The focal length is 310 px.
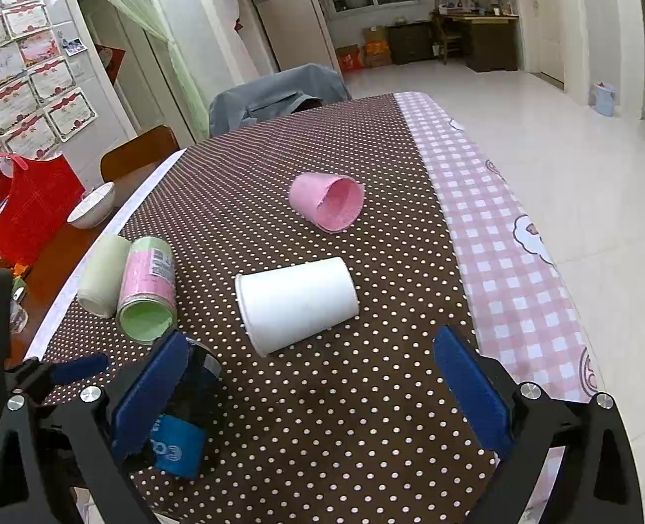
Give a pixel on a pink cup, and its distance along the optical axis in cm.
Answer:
[327,201], 33.6 cm

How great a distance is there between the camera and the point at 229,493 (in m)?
0.18

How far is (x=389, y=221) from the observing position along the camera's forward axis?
345 millimetres

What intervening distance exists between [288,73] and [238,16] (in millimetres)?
2122

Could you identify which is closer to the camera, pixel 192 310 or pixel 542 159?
pixel 192 310

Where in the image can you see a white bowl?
[93, 206]

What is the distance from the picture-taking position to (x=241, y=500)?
0.17 metres

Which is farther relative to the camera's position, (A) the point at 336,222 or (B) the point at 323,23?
(B) the point at 323,23

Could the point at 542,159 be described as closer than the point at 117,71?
Yes

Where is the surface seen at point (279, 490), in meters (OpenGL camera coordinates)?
(-0.029, -0.164, -0.173)

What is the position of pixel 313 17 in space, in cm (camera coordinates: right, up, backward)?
(-8.0, 283.7, -276.1)

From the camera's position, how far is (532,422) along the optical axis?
5.5cm

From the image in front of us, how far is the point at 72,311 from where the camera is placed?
395mm

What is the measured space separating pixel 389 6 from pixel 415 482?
525.7 centimetres

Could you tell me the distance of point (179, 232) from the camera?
0.46 metres

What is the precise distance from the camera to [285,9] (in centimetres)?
268.6

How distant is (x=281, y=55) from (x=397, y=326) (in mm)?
3902

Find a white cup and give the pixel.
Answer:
[297, 303]

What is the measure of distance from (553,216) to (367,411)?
1.48m

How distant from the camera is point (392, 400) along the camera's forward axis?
205mm
